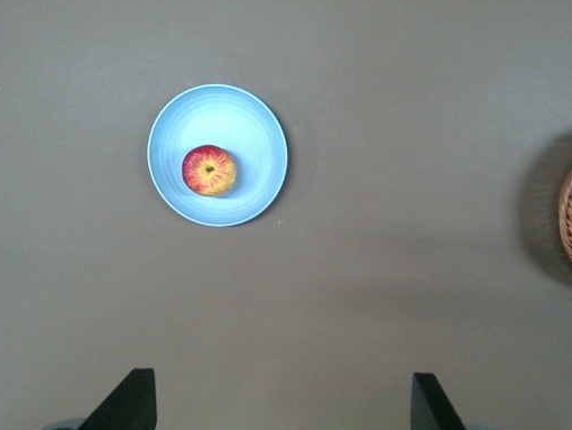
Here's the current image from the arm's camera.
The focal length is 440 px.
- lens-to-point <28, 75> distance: 65.0cm
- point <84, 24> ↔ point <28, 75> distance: 11.1cm
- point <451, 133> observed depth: 62.3cm
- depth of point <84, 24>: 63.5cm
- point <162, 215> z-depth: 66.6cm
